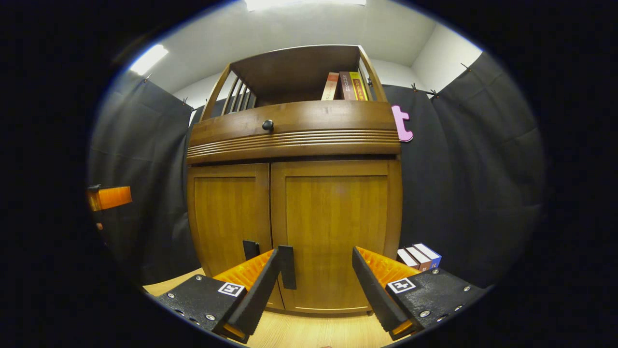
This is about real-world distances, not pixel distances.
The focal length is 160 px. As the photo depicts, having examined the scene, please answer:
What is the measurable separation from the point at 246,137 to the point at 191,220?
311 mm

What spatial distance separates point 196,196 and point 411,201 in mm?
968

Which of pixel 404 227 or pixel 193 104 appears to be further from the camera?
pixel 193 104

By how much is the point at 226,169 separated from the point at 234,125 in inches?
5.17

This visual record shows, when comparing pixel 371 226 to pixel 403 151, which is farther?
pixel 403 151

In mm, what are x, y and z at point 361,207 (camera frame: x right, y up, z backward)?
(103, -67, -293)

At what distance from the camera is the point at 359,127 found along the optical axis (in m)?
0.302

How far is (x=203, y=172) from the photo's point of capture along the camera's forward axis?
34.4cm

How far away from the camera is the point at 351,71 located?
567 mm

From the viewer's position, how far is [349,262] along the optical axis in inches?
11.25

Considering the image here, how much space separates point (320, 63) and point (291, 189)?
2.226 feet

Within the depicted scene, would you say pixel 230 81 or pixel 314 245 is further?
pixel 230 81

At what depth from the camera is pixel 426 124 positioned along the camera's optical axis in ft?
2.461

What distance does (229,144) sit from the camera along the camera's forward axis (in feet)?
1.101

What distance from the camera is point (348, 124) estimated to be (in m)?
0.307

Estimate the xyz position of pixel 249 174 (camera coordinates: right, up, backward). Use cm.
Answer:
(-13.6, 0.9, -33.0)

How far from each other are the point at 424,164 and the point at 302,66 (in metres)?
0.896

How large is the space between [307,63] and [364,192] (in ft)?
2.302

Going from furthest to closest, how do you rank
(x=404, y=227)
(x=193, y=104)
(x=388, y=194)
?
1. (x=193, y=104)
2. (x=404, y=227)
3. (x=388, y=194)

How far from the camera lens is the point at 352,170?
300 mm

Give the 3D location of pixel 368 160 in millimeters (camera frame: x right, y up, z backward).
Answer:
(118, 39, -297)

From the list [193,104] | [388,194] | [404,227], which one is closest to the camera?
[388,194]

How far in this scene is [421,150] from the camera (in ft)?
2.436
